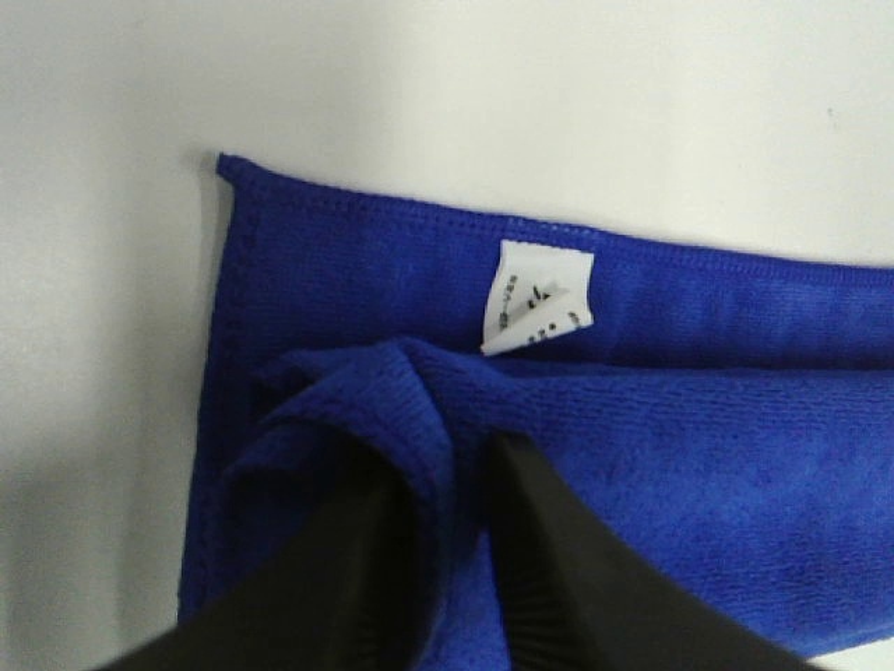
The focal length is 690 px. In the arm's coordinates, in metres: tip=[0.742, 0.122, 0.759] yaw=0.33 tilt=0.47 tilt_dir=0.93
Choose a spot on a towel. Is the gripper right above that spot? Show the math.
Towel: pixel (727, 421)
Where the gripper would land: (443, 486)
Gap right in the image ≈ 0.064 m
Gap up in the image ≈ 0.005 m
Image right, in the arm's axes = (cos(yaw), sin(yaw)) = (cos(0.33), sin(0.33)) = (0.946, 0.324)
Image up, in the arm's axes = (-sin(yaw), cos(yaw)) = (-0.324, 0.946)
Move = gap right × image right + gap up × image up = 0.064 × (0.946, 0.324) + 0.005 × (-0.324, 0.946) = (0.059, 0.025) m
Goal = tip + move = (0.742, 0.122) + (0.059, 0.025) = (0.801, 0.147) m
Distance to move = √(0.059² + 0.025²) = 0.064 m
Lined up (within 0.02 m)? 0.064 ≥ 0.02, so no
